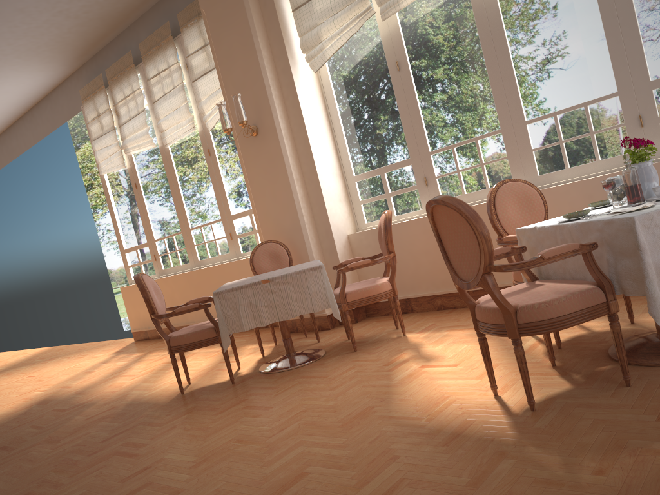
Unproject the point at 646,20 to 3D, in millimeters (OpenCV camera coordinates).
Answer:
(2001, -1482, 3617)

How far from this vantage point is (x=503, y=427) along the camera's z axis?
7.26ft

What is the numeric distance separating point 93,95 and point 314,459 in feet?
23.1

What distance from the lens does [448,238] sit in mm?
2460

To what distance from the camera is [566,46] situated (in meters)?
3.94

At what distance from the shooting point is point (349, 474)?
84.2 inches

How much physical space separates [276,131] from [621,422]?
12.7ft

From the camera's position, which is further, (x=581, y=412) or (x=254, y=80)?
(x=254, y=80)

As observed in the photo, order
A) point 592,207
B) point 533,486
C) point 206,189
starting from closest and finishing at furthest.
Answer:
point 533,486 → point 592,207 → point 206,189

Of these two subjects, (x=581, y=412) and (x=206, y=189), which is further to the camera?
(x=206, y=189)

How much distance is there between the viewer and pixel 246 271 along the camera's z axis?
634 centimetres

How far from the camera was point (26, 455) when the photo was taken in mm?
3556

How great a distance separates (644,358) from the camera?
250 cm

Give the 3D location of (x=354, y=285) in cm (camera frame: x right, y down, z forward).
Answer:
(19, 24, 440)

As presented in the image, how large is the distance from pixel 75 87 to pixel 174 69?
8.64 ft

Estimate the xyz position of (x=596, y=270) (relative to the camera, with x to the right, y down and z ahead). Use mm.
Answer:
(1051, 63, 2254)

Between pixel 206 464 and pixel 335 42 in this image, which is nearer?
pixel 206 464

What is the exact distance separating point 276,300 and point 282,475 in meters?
1.72

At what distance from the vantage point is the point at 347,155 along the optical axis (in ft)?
17.5

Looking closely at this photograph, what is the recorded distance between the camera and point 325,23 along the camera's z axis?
4.94 meters

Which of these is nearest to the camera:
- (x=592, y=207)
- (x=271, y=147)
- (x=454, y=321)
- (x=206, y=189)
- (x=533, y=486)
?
(x=533, y=486)

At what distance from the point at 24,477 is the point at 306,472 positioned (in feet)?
5.99

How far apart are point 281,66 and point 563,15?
7.81 feet
